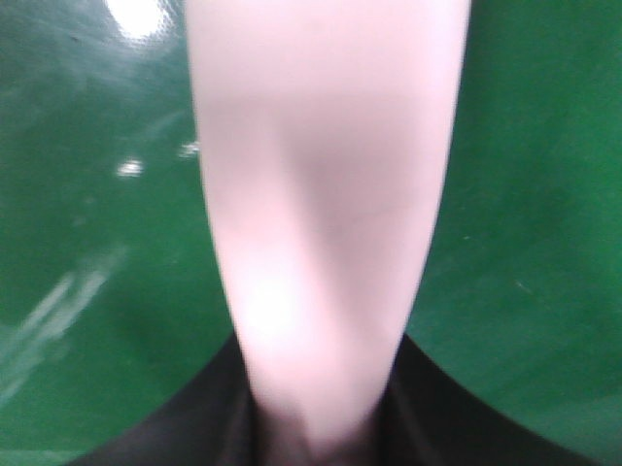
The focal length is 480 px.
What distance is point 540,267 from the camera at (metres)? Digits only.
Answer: 0.159
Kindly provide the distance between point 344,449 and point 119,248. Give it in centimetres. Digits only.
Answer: 9.3
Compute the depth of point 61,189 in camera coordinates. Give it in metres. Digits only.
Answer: 0.140
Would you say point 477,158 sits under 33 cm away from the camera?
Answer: yes
